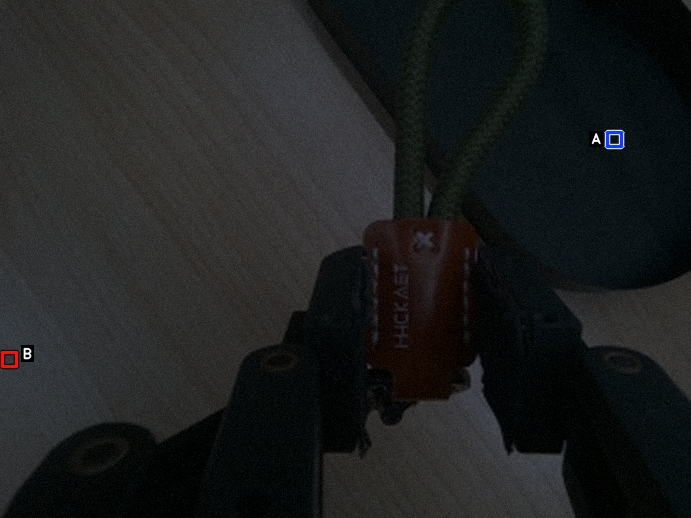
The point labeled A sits twenty-five centimetres from the camera.
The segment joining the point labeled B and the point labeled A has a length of thirty-two centimetres.
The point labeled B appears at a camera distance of twenty-three centimetres.
